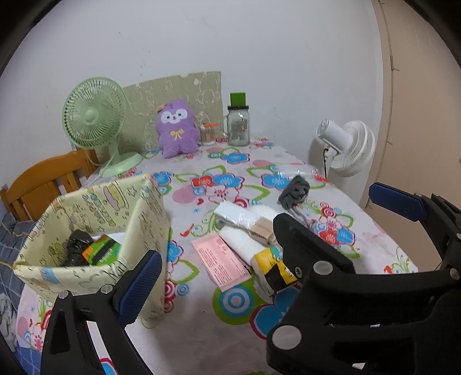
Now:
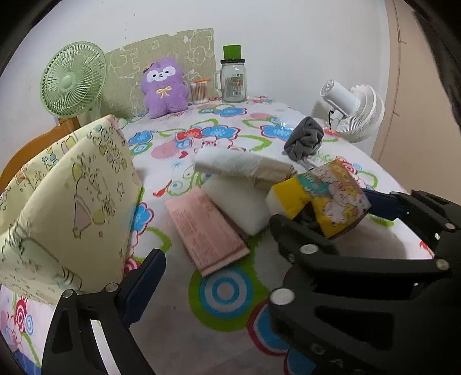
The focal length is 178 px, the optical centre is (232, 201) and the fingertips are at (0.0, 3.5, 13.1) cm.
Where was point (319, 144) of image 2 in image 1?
[307, 194]
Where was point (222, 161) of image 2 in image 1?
[232, 216]
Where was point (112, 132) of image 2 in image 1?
[153, 190]
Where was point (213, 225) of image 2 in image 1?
[227, 259]
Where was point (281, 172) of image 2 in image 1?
[269, 231]
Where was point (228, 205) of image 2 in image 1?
[237, 247]
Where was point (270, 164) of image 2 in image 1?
[264, 224]
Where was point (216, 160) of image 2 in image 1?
[228, 215]
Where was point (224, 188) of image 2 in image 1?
[233, 234]
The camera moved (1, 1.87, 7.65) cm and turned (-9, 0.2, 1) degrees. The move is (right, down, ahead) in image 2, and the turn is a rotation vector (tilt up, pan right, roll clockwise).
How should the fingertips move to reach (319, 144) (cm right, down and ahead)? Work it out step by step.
Match in image 1: (307, 194)
Lens distortion: too large to triangulate
Depth by eye ≈ 21.6 cm
Right of the camera ≈ 12.1 cm
Down from the camera ≈ -7.9 cm
From the fingertips = (right, down, depth) - fingertips = (12.1, -7.9, 21.6) - (0.0, 3.5, 13.1) = (12.1, -11.4, 8.5) cm
If I closed now, would that point be between the fingertips? no
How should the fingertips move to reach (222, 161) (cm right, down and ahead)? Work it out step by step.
Match in image 1: (232, 216)
Lens distortion: small
With the camera's turn undone = (232, 216) rotated by (9, -0.2, -1) degrees = (231, 188)
Disparity in y = 188 - 161 = 27 px
Pixels from centre = 188 - 201 = -13 px
Depth = (focal length * move down - pixels from centre * move ahead) / disparity = (178 * 1.87 - (-13) * 7.65) / 27 = (332.86 - (-99.45)) / 27 = 432.31 / 27 = 16.0 cm
Right of the camera = (x - centre x) * depth / focal length = (222 - 232) * 16.0 / 178 = -0.9 cm
Down from the camera = (y - centre y) * depth / focal length = (161 - 201) * 16.0 / 178 = -3.6 cm
From the fingertips = (right, down, depth) - fingertips = (-0.9, -3.6, 16.0) - (0.0, 3.5, 13.1) = (-0.9, -7.1, 2.9) cm
If I closed now, would that point be between the fingertips? no
